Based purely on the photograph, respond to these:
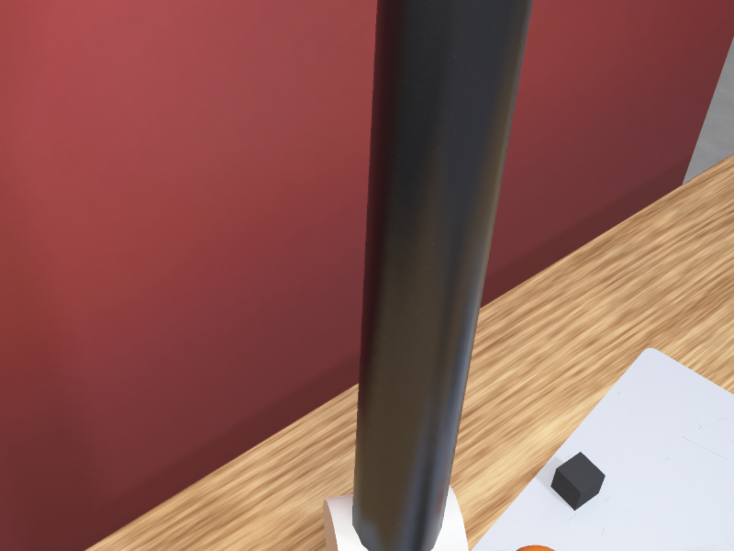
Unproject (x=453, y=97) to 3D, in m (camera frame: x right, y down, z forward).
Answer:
(0.033, -0.068, 0.387)

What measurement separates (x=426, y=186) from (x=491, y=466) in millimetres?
531

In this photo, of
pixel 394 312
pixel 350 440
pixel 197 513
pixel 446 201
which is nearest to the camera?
pixel 446 201

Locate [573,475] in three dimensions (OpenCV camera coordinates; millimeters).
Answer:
(178, 171, 862)

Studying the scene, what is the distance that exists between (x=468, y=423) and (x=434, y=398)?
0.417 meters

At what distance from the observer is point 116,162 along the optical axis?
772 mm

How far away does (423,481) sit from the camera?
0.584 metres

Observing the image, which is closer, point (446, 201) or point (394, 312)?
point (446, 201)

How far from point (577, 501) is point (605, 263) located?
12.41 inches

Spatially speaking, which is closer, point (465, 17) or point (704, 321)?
point (465, 17)

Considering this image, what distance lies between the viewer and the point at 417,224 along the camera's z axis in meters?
0.437

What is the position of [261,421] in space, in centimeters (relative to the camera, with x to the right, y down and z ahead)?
(-12.0, 16.5, 113.7)

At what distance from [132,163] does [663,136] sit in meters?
0.837

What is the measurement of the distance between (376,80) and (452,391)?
19.3 cm

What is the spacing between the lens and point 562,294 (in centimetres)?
105.2

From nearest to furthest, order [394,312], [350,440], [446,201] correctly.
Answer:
[446,201]
[394,312]
[350,440]

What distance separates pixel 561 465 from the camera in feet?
2.853

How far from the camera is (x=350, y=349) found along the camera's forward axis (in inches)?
46.10

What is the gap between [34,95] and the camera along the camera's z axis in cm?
68.9

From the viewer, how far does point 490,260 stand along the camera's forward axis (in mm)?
1262

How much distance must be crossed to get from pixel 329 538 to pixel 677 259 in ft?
1.894

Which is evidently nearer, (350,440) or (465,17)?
(465,17)

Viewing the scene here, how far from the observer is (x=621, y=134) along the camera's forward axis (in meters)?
1.287
